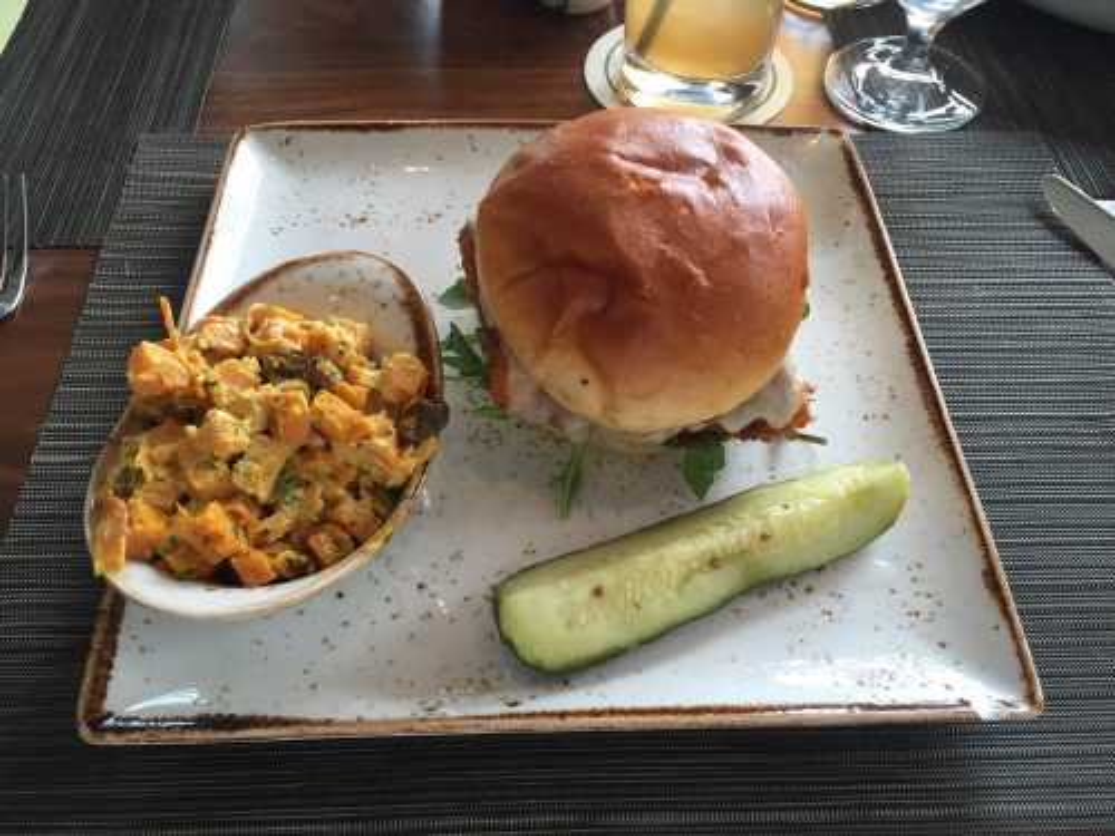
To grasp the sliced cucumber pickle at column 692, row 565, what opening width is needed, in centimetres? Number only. 3
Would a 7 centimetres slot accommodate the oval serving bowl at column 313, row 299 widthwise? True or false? False
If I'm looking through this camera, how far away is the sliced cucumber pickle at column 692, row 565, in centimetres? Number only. 44
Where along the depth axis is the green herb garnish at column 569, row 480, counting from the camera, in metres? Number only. 0.47
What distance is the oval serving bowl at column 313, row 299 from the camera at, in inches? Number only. 19
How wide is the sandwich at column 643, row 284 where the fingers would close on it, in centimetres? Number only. 11
